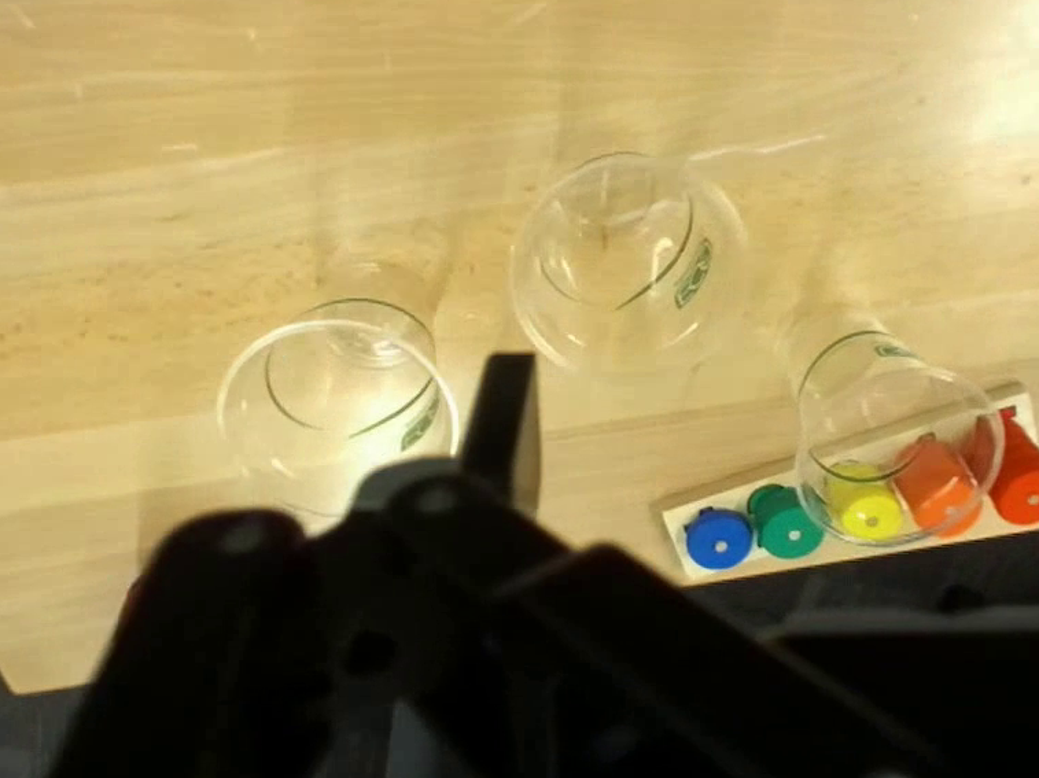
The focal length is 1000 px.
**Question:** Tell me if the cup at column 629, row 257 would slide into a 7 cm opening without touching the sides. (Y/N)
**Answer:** N

